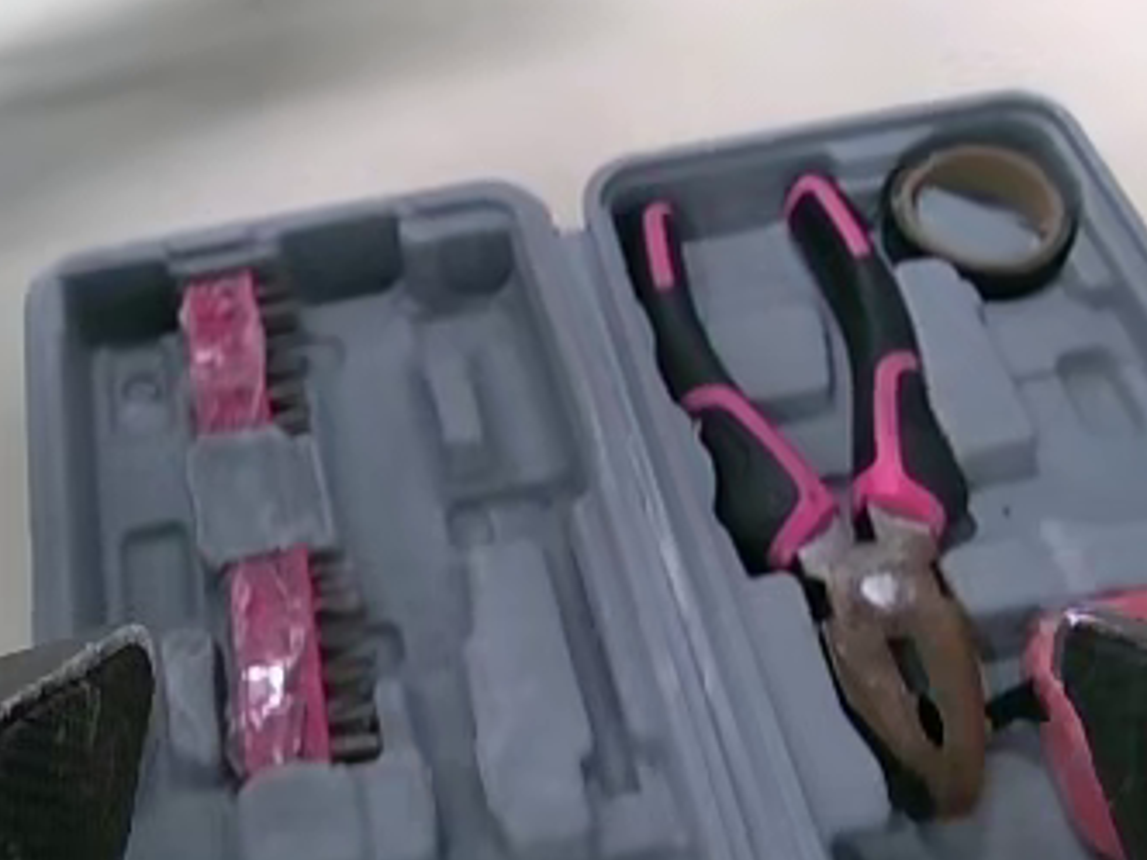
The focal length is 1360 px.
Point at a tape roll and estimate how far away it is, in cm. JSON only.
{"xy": [982, 202], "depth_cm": 32.0}
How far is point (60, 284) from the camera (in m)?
0.31
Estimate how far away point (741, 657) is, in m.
0.25
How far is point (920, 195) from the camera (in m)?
0.32
